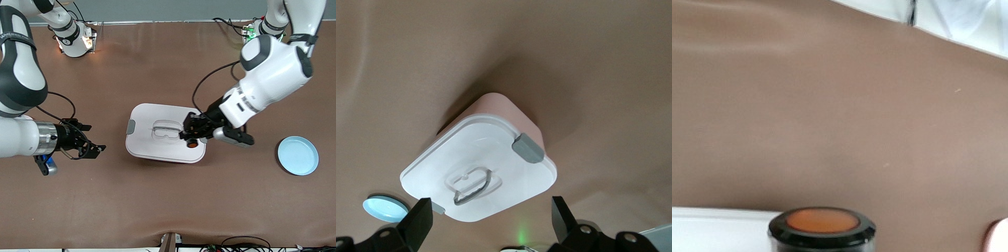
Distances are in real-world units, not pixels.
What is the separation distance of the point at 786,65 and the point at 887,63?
0.730 ft

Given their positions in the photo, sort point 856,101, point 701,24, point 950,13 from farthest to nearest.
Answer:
point 950,13 → point 856,101 → point 701,24

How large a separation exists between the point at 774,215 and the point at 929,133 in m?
0.47

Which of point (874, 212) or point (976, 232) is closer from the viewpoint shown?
point (874, 212)

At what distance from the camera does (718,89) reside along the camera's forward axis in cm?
54.7

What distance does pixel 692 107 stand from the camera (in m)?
0.53

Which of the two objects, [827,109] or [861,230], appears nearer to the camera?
[861,230]

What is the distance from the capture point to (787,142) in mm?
603

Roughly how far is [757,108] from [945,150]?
438 mm

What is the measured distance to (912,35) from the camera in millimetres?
811

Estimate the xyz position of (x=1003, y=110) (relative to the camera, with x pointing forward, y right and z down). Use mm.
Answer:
(990, 418, -40)

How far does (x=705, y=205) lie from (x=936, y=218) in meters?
0.47

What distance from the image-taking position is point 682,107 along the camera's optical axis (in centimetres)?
51.7

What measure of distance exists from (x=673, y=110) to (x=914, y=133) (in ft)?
1.49

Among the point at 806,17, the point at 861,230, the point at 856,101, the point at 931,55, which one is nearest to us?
the point at 861,230

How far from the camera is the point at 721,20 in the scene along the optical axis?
0.56m

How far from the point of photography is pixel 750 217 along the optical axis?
397 millimetres

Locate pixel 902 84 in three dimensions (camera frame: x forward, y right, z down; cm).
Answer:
(77.5, 12.3, -7.9)

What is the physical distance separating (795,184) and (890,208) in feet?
0.68

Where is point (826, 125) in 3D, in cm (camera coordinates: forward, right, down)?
(65.1, -2.1, 0.0)

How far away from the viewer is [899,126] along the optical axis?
2.476 feet

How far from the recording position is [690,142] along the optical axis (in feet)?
1.70

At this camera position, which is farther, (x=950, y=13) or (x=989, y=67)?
(x=989, y=67)
